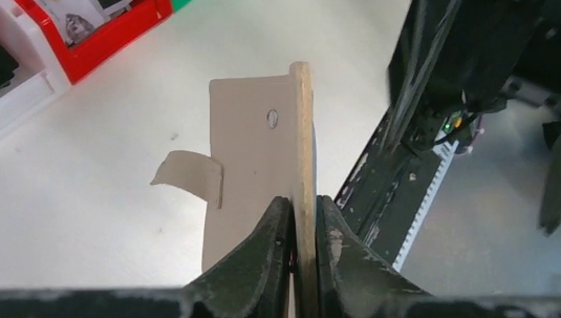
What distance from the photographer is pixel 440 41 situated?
0.193 metres

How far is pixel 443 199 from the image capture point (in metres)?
0.633

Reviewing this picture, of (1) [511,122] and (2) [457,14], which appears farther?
(1) [511,122]

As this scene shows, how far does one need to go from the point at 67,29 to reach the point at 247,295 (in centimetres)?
40.1

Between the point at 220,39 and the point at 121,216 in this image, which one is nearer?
the point at 121,216

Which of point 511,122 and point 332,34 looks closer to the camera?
point 332,34

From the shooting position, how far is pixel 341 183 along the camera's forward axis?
552 millimetres

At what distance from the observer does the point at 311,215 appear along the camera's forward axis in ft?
0.387

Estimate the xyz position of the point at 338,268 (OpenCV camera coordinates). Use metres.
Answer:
(0.011, 0.020, 0.085)

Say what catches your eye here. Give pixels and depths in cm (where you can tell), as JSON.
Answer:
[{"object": "red bin", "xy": [119, 34], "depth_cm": 40.8}, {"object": "card holder", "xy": [260, 144]}]

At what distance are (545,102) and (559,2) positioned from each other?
0.057m

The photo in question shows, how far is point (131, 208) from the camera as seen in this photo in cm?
43.0

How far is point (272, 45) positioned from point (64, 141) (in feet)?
0.806

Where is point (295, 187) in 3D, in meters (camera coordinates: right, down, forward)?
(0.004, 0.008, 0.127)

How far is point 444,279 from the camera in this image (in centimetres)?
61.1

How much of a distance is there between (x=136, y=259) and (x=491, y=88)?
33.6cm

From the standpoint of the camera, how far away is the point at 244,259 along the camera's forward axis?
91 millimetres

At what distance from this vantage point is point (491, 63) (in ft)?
0.737
